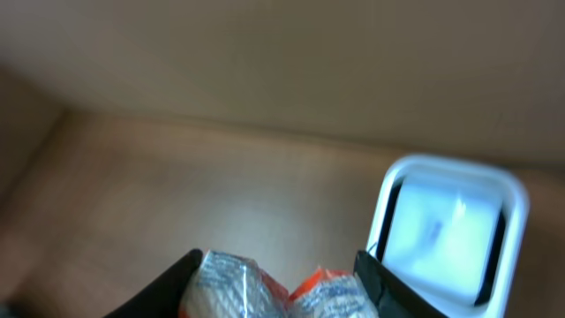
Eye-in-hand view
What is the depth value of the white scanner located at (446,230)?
19.6 cm
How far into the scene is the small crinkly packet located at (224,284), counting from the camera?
7.4 cm
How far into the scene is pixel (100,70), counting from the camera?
43.7 cm
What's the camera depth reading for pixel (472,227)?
18.9 cm
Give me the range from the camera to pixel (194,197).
39.5 cm
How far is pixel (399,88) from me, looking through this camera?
23.5 cm
